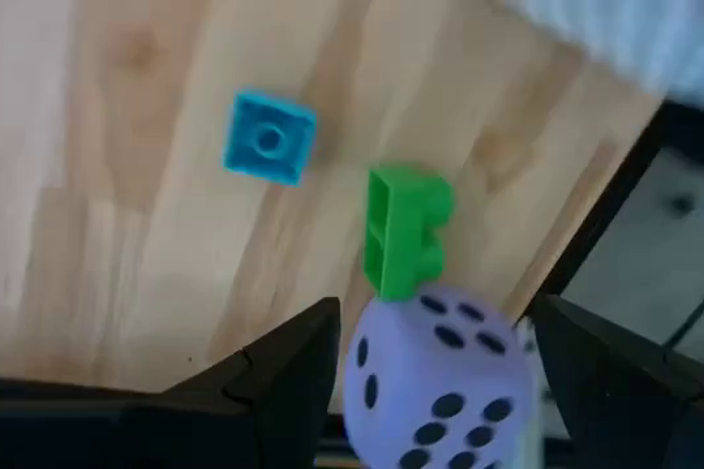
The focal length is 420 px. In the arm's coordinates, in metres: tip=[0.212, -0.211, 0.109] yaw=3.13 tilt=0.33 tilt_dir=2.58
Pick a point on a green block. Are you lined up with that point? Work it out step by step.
Green block: pixel (403, 232)
Spot straight below the gripper: (357, 161)
Gap right in the image ~ 0.013 m
Gap up in the image ~ -0.026 m
Image right, in the arm's axes = (cos(yaw), sin(yaw)) = (cos(3.13), sin(3.13)) = (-1.000, 0.012)
Image up, in the arm's axes = (-sin(yaw), cos(yaw)) = (-0.012, -1.000)
Move = gap right * image right + gap up * image up = 0.013 * (-1.000, 0.012) + (-0.026) * (-0.012, -1.000) = (-0.013, 0.026) m
New position = tip + move = (0.212, -0.211) + (-0.013, 0.026) = (0.199, -0.185) m
Length of the move = sqrt((-0.013)**2 + 0.026**2) = 0.029 m
Lined up (within 0.02 m)? 0.029 >= 0.02, so no
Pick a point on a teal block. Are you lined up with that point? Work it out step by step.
Teal block: pixel (271, 134)
Spot straight below the gripper: (357, 161)
Gap right in the image ~ -0.038 m
Gap up in the image ~ 0.022 m
Image right, in the arm's axes = (cos(yaw), sin(yaw)) = (cos(3.13), sin(3.13)) = (-1.000, 0.012)
Image up, in the arm's axes = (-sin(yaw), cos(yaw)) = (-0.012, -1.000)
Move = gap right * image right + gap up * image up = -0.038 * (-1.000, 0.012) + 0.022 * (-0.012, -1.000) = (0.038, -0.022) m
New position = tip + move = (0.212, -0.211) + (0.038, -0.022) = (0.250, -0.233) m
Length of the move = sqrt(0.038**2 + (-0.022)**2) = 0.044 m
Lined up (within 0.02 m)? 0.044 >= 0.02, so no
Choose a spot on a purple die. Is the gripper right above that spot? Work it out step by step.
Purple die: pixel (433, 383)
Spot straight below the gripper: (357, 161)
Gap right in the image ~ 0.014 m
Gap up in the image ~ -0.078 m
Image right, in the arm's axes = (cos(yaw), sin(yaw)) = (cos(3.13), sin(3.13)) = (-1.000, 0.012)
Image up, in the arm's axes = (-sin(yaw), cos(yaw)) = (-0.012, -1.000)
Move = gap right * image right + gap up * image up = 0.014 * (-1.000, 0.012) + (-0.078) * (-0.012, -1.000) = (-0.013, 0.078) m
New position = tip + move = (0.212, -0.211) + (-0.013, 0.078) = (0.199, -0.133) m
Length of the move = sqrt((-0.013)**2 + 0.078**2) = 0.079 m
Lined up (within 0.02 m)? 0.079 >= 0.02, so no
